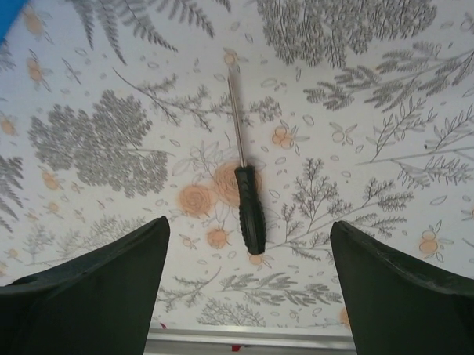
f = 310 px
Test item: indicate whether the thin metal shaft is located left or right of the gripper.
The thin metal shaft? left.
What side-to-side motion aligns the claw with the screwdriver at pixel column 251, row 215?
Around 0.1 centimetres right.
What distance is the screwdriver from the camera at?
The depth is 24.0 centimetres.
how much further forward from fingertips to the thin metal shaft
About 11.9 centimetres, forward only.
